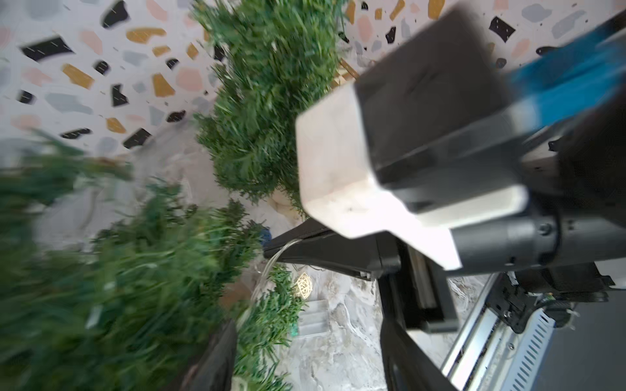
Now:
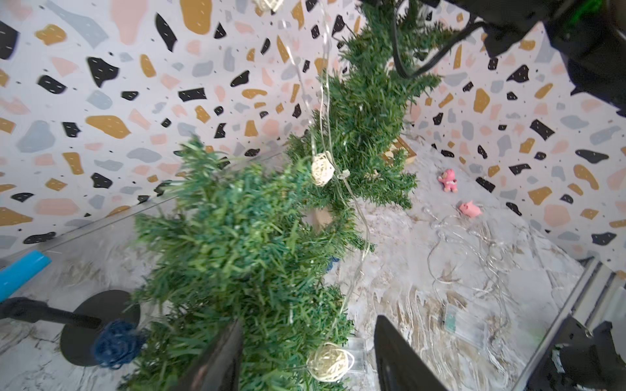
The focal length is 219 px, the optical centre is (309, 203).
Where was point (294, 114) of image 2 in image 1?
[216, 57]
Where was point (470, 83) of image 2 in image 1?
out of view
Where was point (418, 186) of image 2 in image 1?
hidden
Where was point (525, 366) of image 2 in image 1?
[482, 286]
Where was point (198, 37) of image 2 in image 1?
out of view
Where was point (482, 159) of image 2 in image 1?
hidden
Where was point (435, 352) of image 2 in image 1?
hidden
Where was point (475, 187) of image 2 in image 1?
hidden
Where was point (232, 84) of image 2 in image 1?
[108, 29]
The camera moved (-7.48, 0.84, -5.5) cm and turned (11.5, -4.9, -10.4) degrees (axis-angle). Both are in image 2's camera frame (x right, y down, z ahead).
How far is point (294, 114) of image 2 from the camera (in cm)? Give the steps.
Same point in image 1: (216, 57)
Lens distortion: small, but non-square pixels can throw off triangulation
Depth ≈ 66.1 cm
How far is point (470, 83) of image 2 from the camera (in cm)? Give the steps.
Same point in image 1: out of view, so can't triangulate
Depth ≈ 61.9 cm
